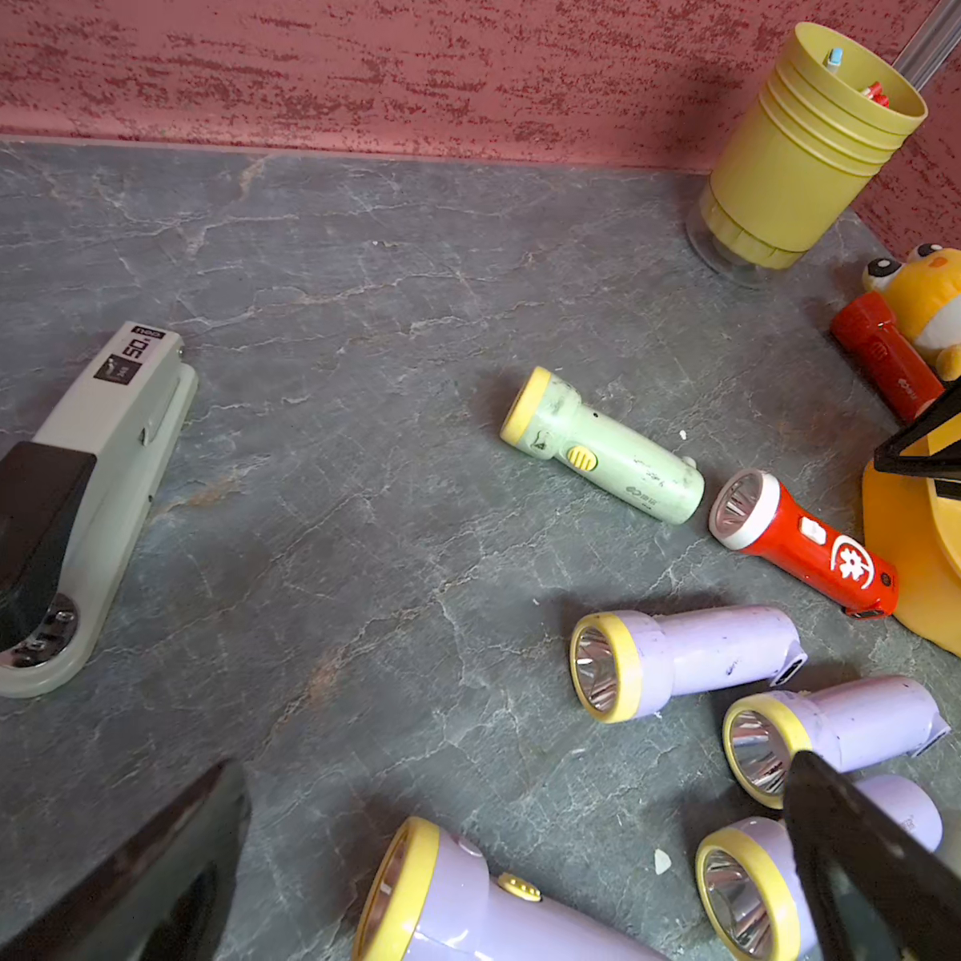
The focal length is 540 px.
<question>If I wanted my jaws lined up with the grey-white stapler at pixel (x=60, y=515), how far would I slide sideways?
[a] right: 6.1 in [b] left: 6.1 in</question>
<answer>b</answer>
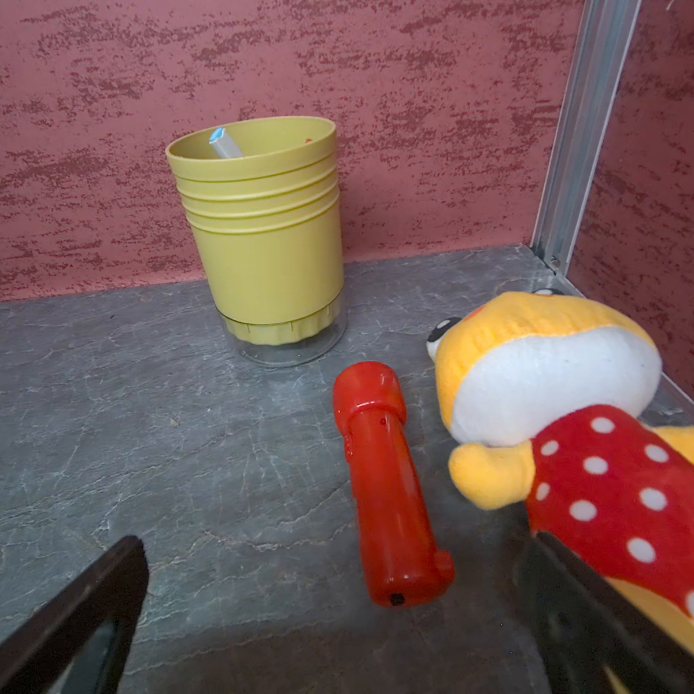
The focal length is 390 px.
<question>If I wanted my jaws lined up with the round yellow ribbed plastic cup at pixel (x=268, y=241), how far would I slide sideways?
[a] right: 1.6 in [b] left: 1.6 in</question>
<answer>b</answer>
